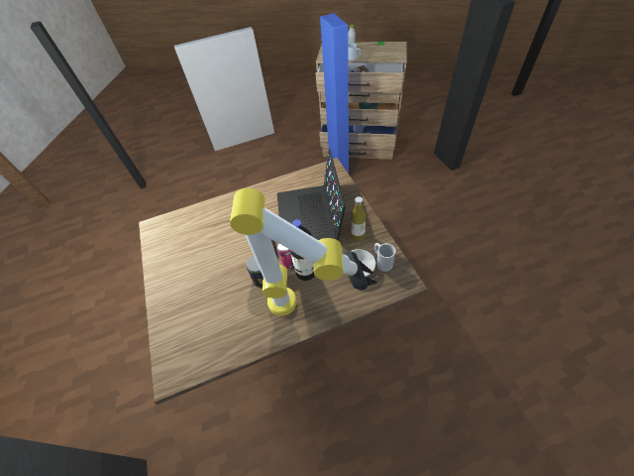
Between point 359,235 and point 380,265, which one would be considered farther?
point 359,235

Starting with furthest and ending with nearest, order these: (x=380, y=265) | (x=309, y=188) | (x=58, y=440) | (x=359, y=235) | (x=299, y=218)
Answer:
(x=58, y=440)
(x=309, y=188)
(x=299, y=218)
(x=359, y=235)
(x=380, y=265)

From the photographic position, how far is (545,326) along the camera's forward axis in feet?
6.543

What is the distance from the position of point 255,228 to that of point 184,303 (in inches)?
26.07

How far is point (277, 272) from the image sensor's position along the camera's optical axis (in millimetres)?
1094

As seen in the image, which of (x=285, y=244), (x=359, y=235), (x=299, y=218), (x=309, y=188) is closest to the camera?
(x=285, y=244)

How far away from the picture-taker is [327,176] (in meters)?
1.557

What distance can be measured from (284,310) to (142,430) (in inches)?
50.00

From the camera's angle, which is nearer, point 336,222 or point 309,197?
point 336,222

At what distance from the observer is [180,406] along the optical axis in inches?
74.25

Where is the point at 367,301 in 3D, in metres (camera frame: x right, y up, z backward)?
(0.191, -0.244, -1.284)

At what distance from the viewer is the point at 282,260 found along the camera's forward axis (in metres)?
1.354

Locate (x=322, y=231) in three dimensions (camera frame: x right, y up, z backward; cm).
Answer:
(2.4, 2.9, -149.1)

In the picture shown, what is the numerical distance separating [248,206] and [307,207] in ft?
2.490

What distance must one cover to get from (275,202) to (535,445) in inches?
68.42

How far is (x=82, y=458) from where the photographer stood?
1.306 meters

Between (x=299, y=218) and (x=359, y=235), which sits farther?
(x=299, y=218)

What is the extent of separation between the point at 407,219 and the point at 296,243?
1.826 metres

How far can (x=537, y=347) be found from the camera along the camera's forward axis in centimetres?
192.6

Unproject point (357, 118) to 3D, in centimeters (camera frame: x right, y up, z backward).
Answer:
(32.5, 96.6, -272.6)

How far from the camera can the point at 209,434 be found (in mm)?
1788

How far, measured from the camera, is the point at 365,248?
1.434 meters

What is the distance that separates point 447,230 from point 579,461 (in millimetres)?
1445
